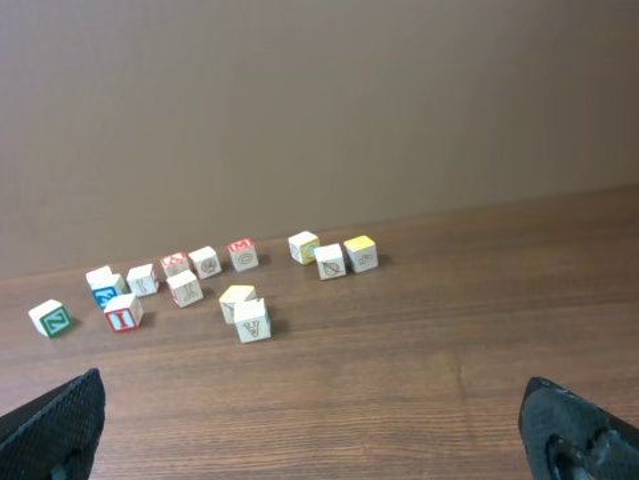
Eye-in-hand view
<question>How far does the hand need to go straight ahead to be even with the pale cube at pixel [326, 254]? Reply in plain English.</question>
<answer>Ignoring sideways offset, the pale cube at pixel [326, 254] is ahead of the fingertips along the approach axis by 38.5 cm.</answer>
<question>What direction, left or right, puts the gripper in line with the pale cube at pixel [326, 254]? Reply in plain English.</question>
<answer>Relative to the end effector, the pale cube at pixel [326, 254] falls on the right.</answer>
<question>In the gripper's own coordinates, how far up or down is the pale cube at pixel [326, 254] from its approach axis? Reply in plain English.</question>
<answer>The TCP, moving up or down in the gripper frame to center on the pale cube at pixel [326, 254], needs to go 15.7 cm down.</answer>
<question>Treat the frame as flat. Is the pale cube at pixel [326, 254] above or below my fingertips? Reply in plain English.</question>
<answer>The pale cube at pixel [326, 254] appears above the fingertips in the frame.</answer>
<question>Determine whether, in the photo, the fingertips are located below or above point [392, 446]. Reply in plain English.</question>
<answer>In the photo, the fingertips are above point [392, 446].</answer>
